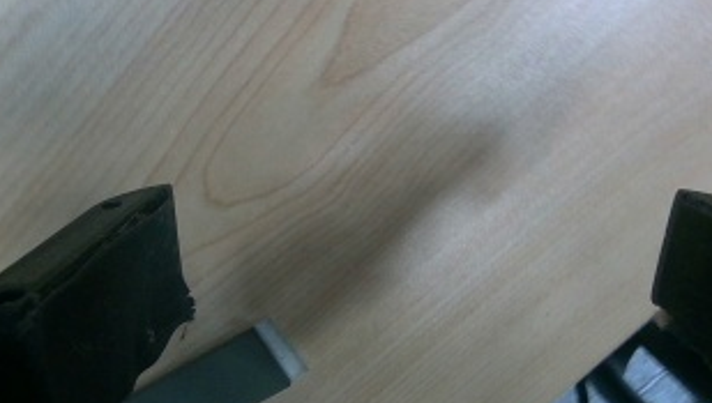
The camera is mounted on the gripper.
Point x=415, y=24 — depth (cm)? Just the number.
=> 12.5
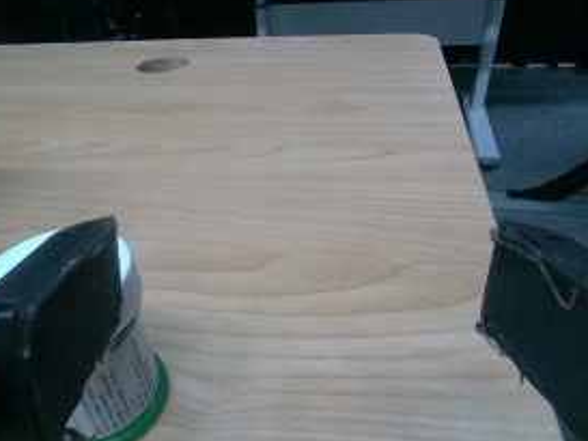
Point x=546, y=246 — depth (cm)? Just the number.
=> 8.3
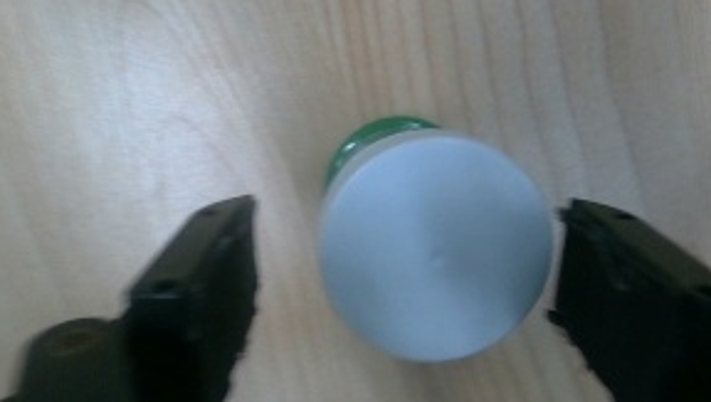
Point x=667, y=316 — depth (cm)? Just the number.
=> 6.9
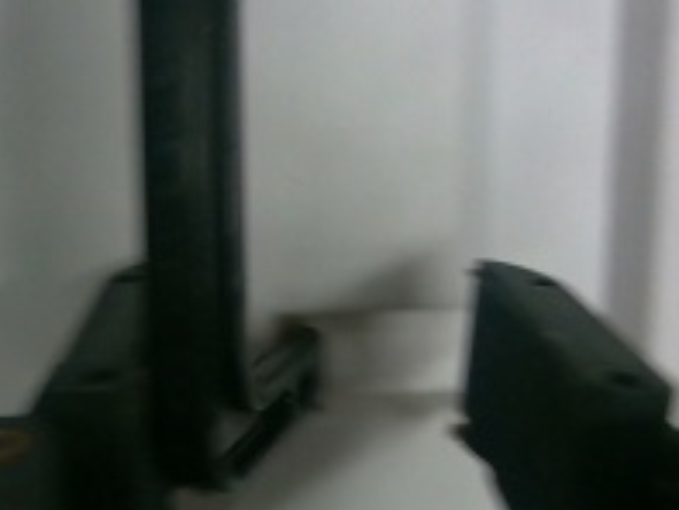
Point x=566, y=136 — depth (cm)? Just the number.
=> 12.8
